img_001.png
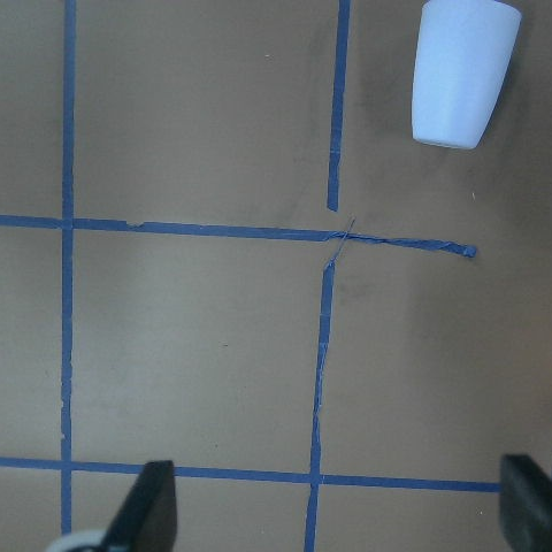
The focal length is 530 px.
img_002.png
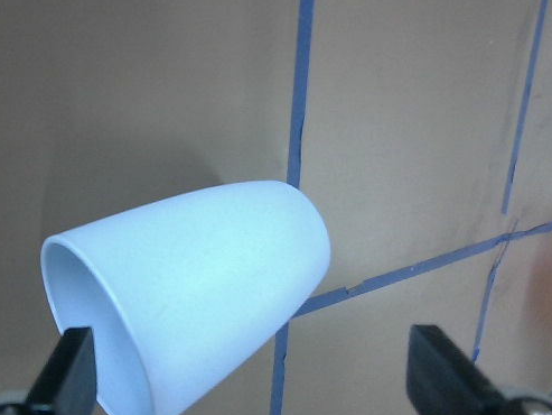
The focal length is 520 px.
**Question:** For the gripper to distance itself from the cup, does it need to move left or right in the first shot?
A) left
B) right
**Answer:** A

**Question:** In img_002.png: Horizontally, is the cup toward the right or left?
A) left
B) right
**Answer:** A

